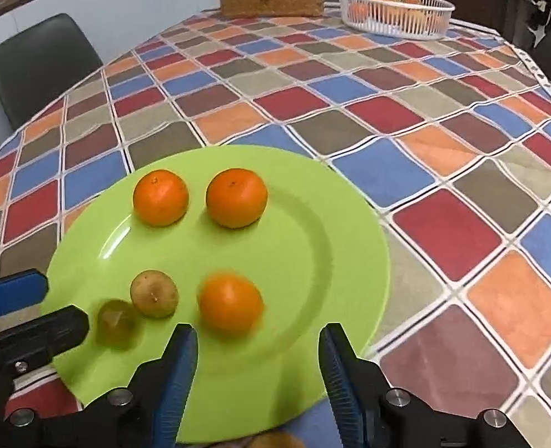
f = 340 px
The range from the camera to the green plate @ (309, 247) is 0.209 metres.
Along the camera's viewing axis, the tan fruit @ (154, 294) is 0.169 metres out.
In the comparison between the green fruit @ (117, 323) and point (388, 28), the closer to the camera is the green fruit @ (117, 323).
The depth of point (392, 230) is 0.222 metres.
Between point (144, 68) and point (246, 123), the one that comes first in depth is point (246, 123).
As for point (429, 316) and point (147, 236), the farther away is point (147, 236).
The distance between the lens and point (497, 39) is 0.625 metres.
